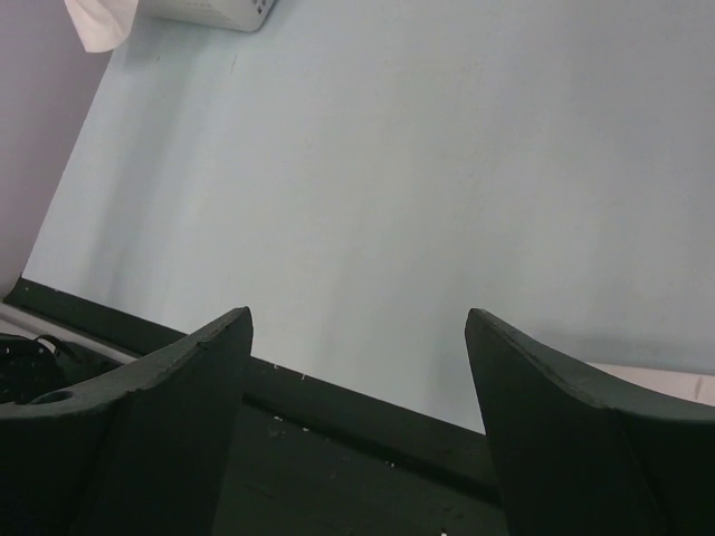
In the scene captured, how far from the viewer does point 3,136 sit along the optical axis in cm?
55.6

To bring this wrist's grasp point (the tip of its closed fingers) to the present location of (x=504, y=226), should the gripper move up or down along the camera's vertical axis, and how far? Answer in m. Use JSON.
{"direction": "up", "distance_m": 0.052}

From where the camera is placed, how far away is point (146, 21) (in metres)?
0.61

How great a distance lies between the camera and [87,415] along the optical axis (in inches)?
2.45

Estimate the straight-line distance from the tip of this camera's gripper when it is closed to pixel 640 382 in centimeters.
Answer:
21.5

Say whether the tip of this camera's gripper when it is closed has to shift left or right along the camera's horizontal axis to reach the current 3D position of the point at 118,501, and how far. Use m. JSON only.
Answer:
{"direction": "left", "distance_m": 0.039}

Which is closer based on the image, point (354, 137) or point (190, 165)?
point (354, 137)

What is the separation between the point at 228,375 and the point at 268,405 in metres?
0.28

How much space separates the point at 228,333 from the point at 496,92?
338mm

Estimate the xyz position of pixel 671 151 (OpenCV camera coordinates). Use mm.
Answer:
(220, -85, 307)

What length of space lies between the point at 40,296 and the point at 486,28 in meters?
0.60

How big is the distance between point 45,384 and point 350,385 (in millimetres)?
255

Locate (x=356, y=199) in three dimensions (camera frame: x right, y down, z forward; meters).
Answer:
(-0.005, -0.066, 0.400)

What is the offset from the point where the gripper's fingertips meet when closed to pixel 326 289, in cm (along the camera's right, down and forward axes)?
(-3.1, 0.0, 23.9)

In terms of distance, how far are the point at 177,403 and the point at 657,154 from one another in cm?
35.2

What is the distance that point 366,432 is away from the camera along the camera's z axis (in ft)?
1.13

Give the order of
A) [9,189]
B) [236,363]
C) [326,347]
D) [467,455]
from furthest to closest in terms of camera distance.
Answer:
[9,189] → [326,347] → [467,455] → [236,363]

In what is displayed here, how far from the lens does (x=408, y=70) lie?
413 mm

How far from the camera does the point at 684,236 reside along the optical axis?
292 millimetres

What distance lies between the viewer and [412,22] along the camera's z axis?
42.7cm

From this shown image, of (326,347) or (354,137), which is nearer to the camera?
(326,347)

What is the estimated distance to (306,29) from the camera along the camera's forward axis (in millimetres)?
482

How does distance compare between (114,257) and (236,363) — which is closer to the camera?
(236,363)

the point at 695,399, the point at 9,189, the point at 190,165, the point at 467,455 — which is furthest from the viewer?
the point at 9,189

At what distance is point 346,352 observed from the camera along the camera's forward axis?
0.37 meters

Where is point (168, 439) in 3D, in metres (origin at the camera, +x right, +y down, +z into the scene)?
(-0.039, 0.034, 0.087)

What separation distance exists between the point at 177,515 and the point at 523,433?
78mm
